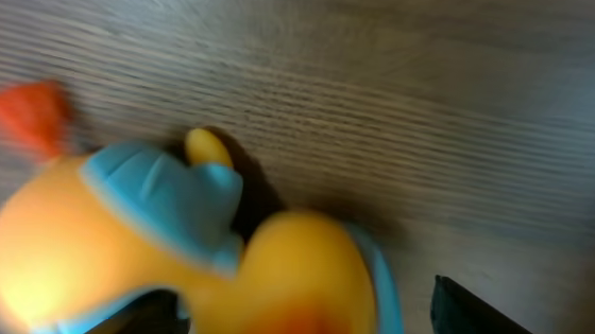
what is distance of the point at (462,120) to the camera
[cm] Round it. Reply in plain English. 9 cm.
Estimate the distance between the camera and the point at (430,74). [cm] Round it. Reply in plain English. Its depth is about 9 cm.
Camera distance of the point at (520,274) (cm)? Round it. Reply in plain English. 11 cm, roughly.
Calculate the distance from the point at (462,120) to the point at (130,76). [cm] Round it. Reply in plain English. 9 cm
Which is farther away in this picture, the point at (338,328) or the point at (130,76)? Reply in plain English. Farther: the point at (130,76)
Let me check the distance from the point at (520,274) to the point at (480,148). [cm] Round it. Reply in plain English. The distance is about 5 cm.
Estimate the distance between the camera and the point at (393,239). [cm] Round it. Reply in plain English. About 11 cm.
